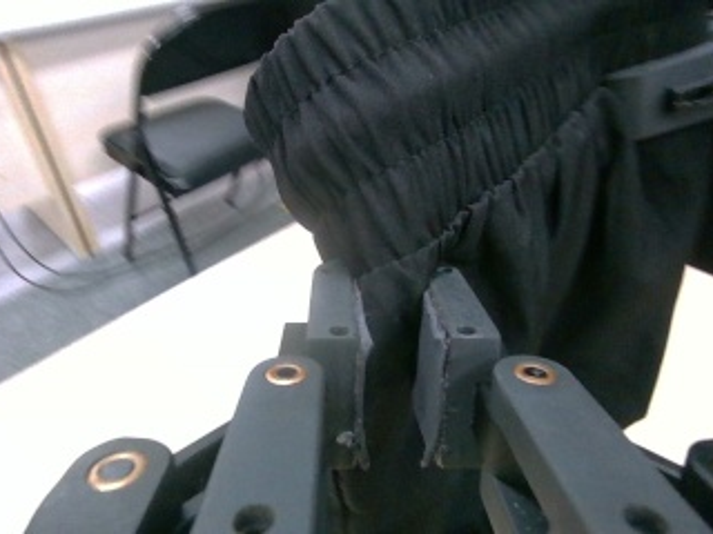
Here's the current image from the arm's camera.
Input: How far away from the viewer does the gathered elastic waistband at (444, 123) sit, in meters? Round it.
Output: approximately 0.10 meters
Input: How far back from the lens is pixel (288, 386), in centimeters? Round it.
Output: approximately 7 centimeters
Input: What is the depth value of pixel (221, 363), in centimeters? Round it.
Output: approximately 40 centimeters
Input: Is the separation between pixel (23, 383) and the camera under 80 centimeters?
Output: yes
